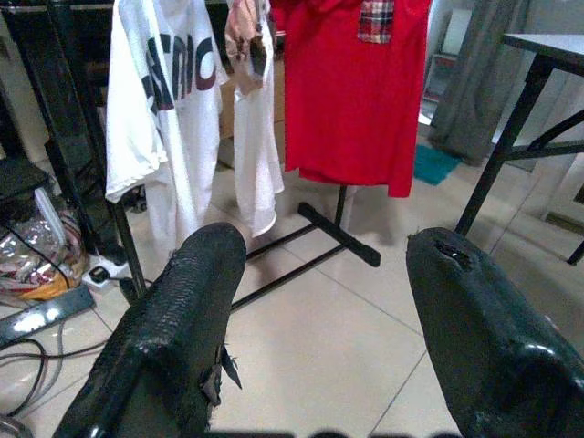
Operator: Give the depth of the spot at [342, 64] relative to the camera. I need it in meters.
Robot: 0.901 m
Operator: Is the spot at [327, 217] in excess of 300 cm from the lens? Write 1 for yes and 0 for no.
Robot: 0
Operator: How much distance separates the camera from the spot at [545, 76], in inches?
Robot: 27.9 in
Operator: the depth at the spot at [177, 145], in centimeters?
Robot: 61.6 cm
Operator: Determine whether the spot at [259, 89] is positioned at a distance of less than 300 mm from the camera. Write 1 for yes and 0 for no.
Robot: 0
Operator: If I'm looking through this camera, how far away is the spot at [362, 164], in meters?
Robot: 1.008 m
